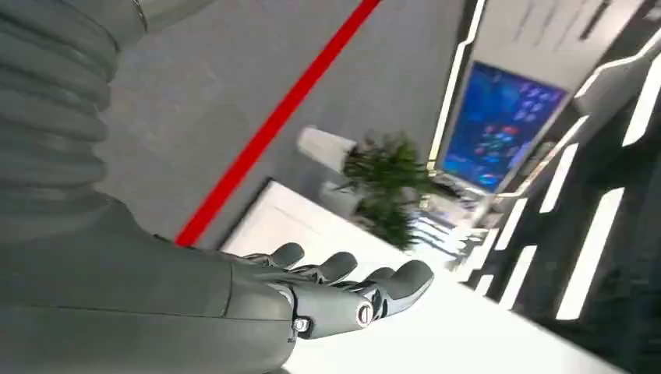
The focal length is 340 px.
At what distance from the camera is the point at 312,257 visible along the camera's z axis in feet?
7.521
